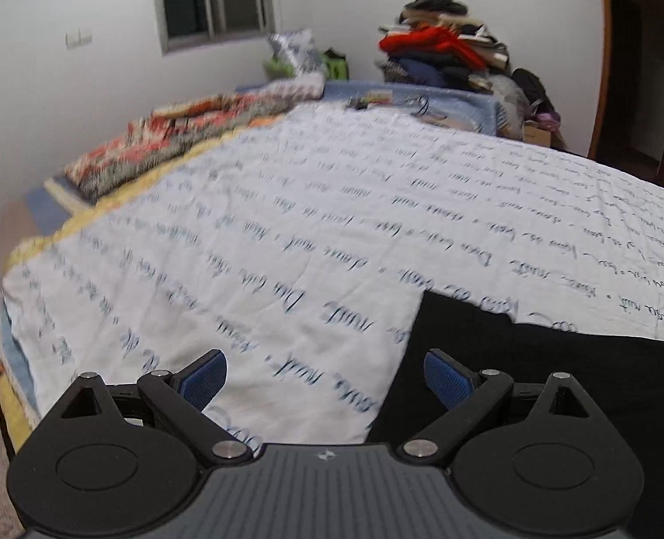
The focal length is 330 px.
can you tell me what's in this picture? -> a gripper with blue-padded fingers is in front of a bed covered in a white sheet with printed writing, with a black cloth on it, a patterned blanket along the left side and a pile of clothes at the back.
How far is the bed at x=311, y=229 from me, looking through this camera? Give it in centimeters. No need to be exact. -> 37 centimeters
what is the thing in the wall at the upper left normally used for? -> it's a window, used to let in light and fresh air.
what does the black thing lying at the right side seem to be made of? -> it looks like it's made of fabric.
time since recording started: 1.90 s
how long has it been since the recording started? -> it's been 1.90 s.
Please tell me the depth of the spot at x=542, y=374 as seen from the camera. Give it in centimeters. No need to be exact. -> 19 centimeters
